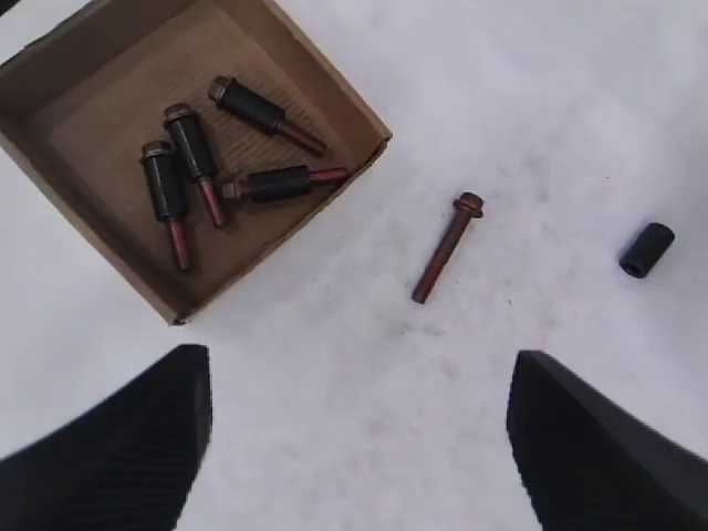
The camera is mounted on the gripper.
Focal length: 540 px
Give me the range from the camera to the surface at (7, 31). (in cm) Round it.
That's 31 cm.
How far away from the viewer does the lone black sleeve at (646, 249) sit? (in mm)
Roughly 345 mm from the viewpoint.
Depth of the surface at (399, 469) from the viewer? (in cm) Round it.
That's 31 cm.
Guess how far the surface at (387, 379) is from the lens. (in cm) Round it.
32 cm or so.
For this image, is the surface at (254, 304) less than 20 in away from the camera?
yes
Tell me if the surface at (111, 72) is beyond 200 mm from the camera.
yes
